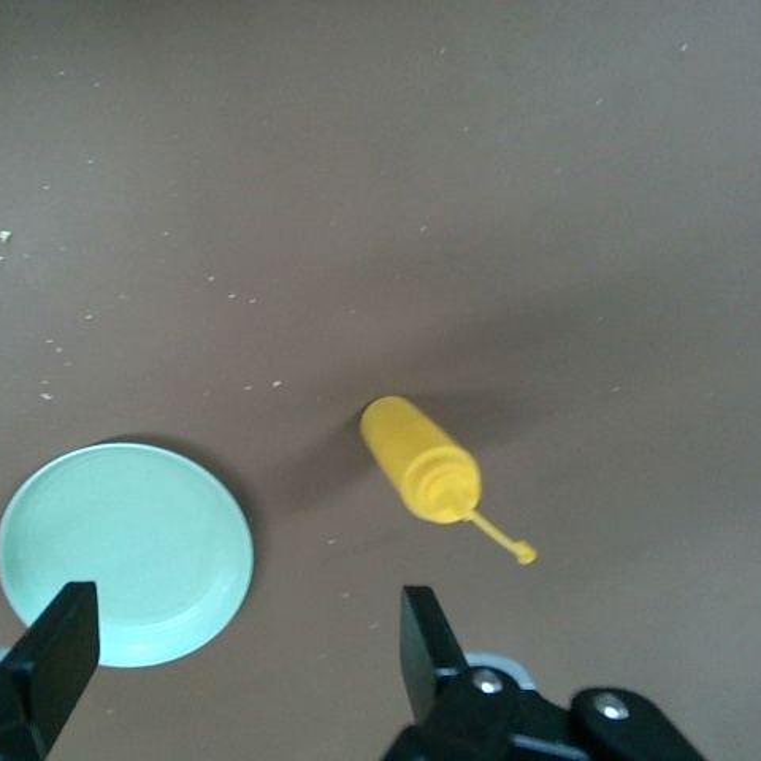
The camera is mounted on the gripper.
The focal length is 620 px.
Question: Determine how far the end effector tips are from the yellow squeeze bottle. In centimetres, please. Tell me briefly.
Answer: Around 22.0 cm, I'd say.

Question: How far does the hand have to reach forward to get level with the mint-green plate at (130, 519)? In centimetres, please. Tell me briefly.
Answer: Roughly 33.0 cm ahead of the tips.

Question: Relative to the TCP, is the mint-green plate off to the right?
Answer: no

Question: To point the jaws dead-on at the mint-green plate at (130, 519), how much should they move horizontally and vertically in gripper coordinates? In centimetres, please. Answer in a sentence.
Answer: You'd move 12.1 cm left and 9.0 cm down.

